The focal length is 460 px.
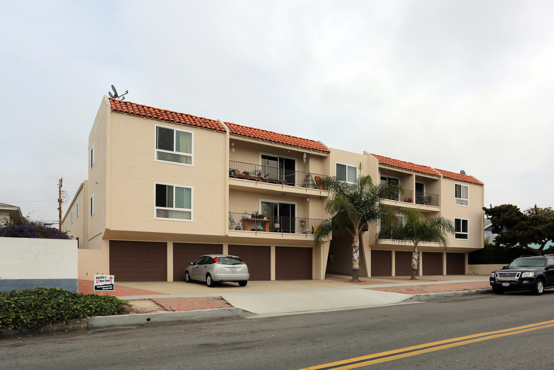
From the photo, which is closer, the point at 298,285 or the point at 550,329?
the point at 550,329

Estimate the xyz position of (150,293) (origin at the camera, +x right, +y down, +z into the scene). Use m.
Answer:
(-4.47, 3.81, 16.11)

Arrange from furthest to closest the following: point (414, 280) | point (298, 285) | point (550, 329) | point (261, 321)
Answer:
point (414, 280) → point (298, 285) → point (261, 321) → point (550, 329)

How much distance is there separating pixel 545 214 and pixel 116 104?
1169 inches

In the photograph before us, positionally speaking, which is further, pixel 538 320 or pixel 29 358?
pixel 538 320

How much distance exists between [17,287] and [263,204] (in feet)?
49.6

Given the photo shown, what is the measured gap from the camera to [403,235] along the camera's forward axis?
28438 mm

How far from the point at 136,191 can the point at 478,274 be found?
2796cm

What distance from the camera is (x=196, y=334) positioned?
9562 mm

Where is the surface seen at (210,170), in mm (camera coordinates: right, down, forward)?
(-3265, -693, 22422)

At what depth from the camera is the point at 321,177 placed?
88.6ft

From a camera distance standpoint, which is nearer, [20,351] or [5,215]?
[20,351]

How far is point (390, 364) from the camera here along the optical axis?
22.8ft

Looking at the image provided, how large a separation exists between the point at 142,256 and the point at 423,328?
14793 mm

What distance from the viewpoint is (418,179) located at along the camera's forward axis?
33.9m

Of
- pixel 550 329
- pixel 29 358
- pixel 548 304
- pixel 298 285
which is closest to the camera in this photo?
pixel 29 358

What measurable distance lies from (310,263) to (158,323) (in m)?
16.8

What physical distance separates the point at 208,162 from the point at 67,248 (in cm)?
983

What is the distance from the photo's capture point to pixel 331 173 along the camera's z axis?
1062 inches

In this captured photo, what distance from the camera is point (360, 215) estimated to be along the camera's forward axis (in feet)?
79.3

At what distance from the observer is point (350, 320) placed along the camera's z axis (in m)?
11.7

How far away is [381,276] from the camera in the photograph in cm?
3028

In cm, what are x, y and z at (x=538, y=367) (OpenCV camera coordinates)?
(384, 267, 670)
